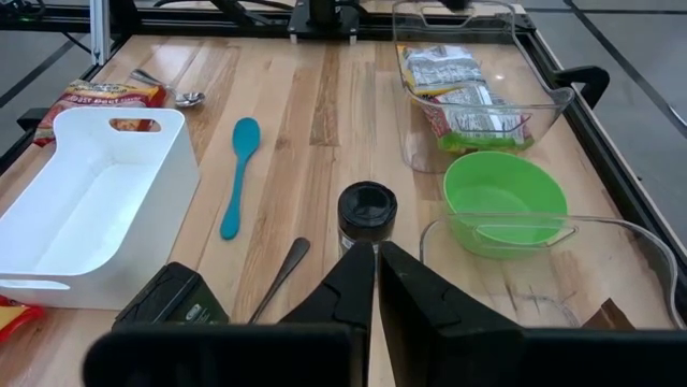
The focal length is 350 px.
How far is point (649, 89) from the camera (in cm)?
216.6
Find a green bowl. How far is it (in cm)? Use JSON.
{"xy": [495, 183], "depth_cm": 39.7}
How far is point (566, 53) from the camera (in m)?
2.457
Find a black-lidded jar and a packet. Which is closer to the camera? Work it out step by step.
Black-lidded jar: pixel (368, 205), depth ≈ 25.6 cm
Packet: pixel (84, 92), depth ≈ 44.5 cm
Depths: 25.6 < 44.5
Closer: black-lidded jar
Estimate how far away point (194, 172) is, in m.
0.397
